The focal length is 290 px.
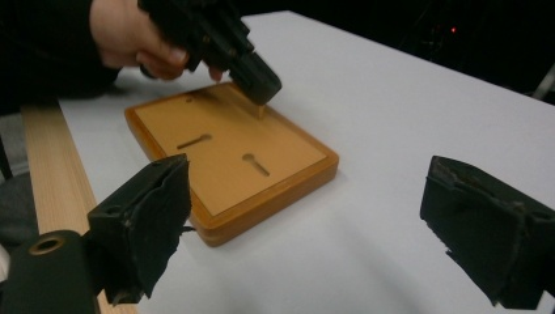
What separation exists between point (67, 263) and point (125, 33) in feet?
0.82

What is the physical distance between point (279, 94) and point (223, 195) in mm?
196

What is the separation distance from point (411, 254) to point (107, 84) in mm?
354

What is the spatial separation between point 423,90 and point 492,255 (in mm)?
364

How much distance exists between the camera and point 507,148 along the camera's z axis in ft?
0.94

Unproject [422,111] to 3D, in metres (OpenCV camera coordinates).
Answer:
(0.172, -0.053, 0.337)

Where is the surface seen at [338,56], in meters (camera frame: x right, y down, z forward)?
(0.101, -0.164, 0.467)

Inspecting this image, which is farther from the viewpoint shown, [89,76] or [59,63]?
[89,76]

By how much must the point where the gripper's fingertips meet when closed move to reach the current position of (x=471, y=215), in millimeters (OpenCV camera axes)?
(41, 9, -39)

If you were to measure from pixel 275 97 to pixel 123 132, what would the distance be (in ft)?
0.56

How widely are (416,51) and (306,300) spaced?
5.595 ft

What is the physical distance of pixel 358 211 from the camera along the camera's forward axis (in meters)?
0.21

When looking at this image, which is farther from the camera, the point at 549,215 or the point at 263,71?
the point at 263,71

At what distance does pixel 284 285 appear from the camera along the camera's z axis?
6.58 inches

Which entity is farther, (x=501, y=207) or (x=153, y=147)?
(x=153, y=147)

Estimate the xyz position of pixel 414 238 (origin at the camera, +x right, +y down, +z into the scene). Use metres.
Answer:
(0.095, 0.057, 0.197)

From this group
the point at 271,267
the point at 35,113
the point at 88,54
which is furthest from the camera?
the point at 35,113

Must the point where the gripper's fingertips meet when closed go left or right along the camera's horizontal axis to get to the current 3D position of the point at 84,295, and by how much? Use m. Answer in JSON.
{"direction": "left", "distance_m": 0.041}

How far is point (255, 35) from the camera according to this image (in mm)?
530

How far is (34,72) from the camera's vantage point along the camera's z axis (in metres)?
0.28

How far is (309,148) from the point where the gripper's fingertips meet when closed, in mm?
126

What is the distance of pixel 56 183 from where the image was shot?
0.728 feet

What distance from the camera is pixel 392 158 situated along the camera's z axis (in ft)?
0.87

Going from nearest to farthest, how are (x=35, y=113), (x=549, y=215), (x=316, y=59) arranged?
(x=549, y=215) → (x=35, y=113) → (x=316, y=59)

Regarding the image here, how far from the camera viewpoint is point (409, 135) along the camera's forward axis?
0.972 ft

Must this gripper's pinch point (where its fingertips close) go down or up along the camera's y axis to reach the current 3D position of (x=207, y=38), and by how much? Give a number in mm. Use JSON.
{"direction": "up", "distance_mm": 98}

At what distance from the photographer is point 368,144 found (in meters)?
0.28
